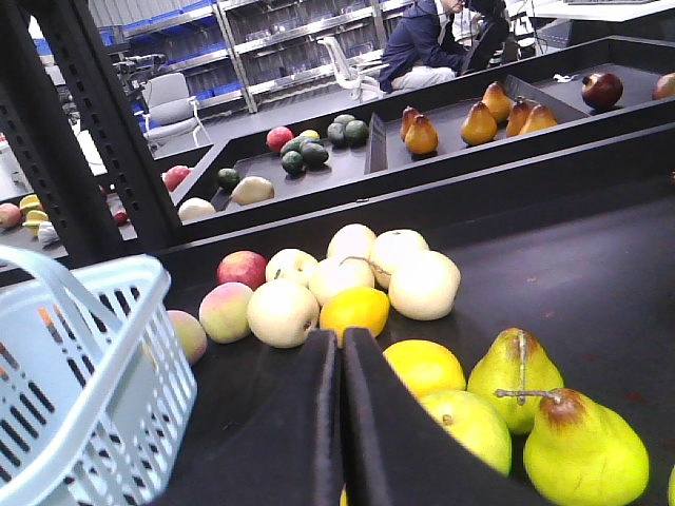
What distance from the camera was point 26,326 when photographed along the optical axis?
51.1 centimetres

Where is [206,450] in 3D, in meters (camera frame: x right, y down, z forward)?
(-0.125, 0.209, 0.514)

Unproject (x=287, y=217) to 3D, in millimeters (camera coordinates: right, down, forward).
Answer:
(-85, -34, 936)

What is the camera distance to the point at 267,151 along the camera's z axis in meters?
1.603

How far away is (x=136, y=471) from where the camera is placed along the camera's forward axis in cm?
39.3

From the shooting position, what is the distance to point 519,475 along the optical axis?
1.296ft

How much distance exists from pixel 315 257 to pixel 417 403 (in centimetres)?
76.9

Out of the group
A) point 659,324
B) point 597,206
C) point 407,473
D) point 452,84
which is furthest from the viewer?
point 452,84

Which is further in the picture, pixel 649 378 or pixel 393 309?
pixel 393 309

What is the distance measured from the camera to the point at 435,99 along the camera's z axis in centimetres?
153.6

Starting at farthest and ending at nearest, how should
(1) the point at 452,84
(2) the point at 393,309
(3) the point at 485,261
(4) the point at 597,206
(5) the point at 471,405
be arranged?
(1) the point at 452,84 > (4) the point at 597,206 > (3) the point at 485,261 > (2) the point at 393,309 > (5) the point at 471,405

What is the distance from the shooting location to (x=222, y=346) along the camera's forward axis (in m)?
0.681

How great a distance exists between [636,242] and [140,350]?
1.883ft

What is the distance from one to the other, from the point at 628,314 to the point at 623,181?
0.341 m

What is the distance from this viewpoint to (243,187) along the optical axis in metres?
1.093

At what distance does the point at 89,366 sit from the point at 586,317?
1.685ft

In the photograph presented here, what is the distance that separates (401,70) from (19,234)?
7.769 feet

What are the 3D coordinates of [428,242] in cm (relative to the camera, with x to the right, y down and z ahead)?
(14.3, 1.0, 79.1)

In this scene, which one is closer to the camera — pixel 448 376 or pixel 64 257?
pixel 448 376

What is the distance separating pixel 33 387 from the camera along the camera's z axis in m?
0.528

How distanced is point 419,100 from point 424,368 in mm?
1213

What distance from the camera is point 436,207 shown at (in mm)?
815

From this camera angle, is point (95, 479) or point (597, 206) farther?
point (597, 206)
